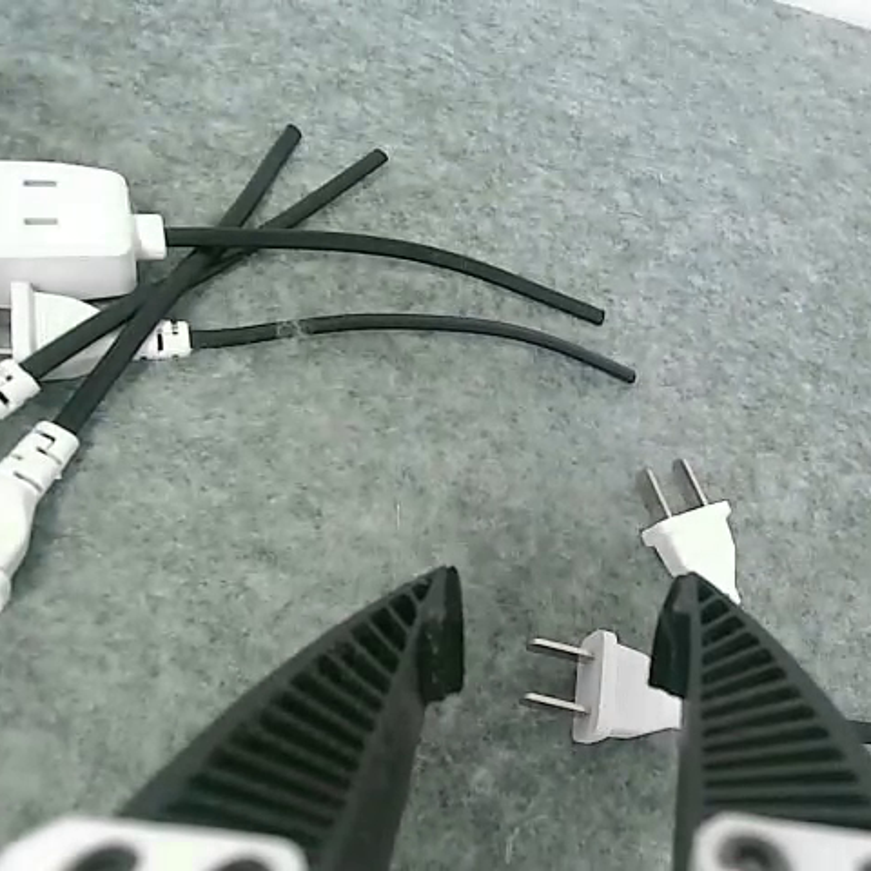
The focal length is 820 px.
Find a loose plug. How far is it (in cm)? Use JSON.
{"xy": [614, 686], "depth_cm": 18.7}
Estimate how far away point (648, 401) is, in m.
0.255
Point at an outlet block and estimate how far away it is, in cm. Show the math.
Pixel: (22, 225)
Opposite edges: (46, 290), (50, 162)
Size in pixels = √((50 − 46)² + (290 − 162)²) = 128 px
True size ≈ 3.2 cm
Depth = focal length × true size ÷ size in pixels = 820 × 3.2 ÷ 128 = 20.5 cm
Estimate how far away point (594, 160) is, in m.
0.312
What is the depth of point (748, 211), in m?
0.331
